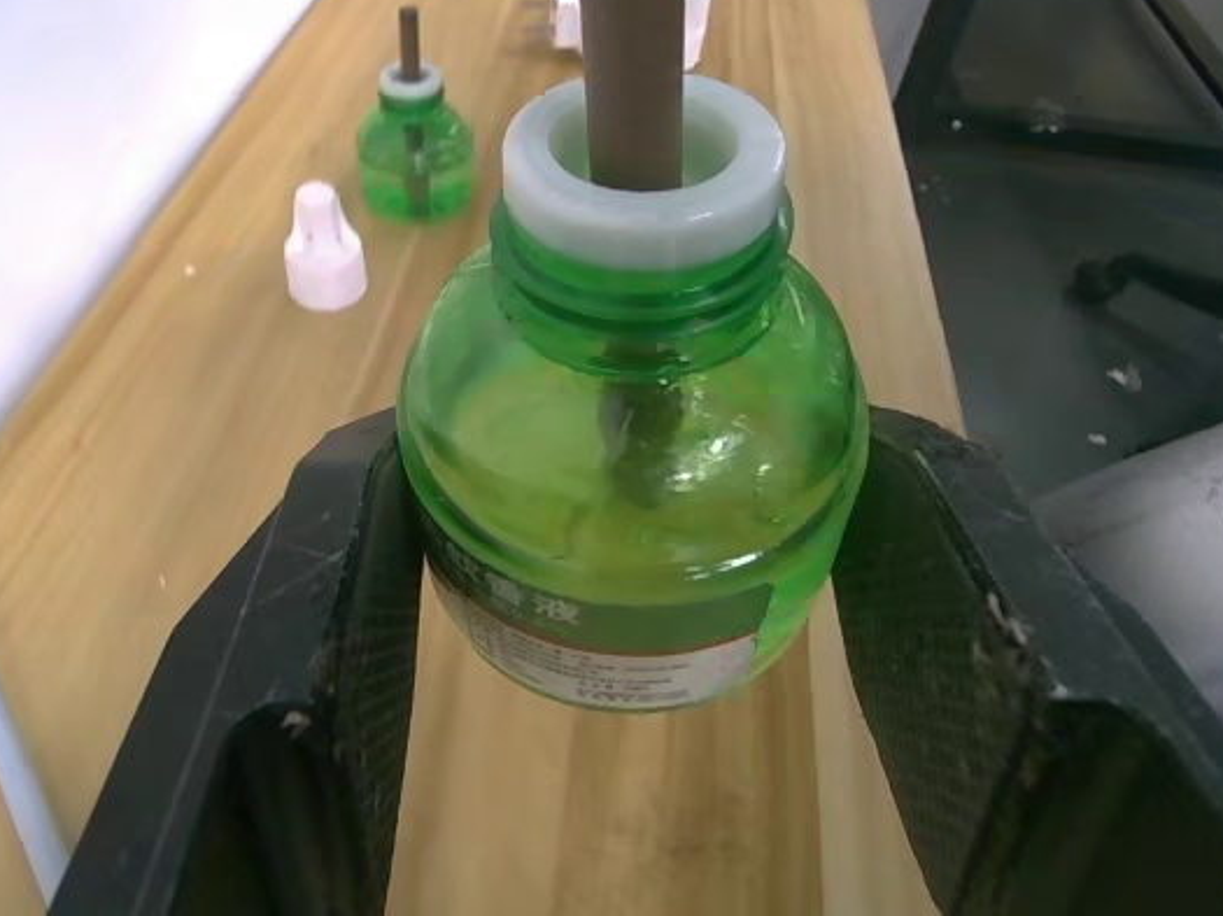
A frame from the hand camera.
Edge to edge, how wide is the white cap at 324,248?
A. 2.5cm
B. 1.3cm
A
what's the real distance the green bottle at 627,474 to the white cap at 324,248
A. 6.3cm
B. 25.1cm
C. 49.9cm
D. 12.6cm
B
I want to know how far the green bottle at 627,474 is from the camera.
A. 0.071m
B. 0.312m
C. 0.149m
A
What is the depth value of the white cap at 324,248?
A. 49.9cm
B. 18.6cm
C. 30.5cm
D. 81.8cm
C
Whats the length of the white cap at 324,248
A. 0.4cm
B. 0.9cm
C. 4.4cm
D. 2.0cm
C
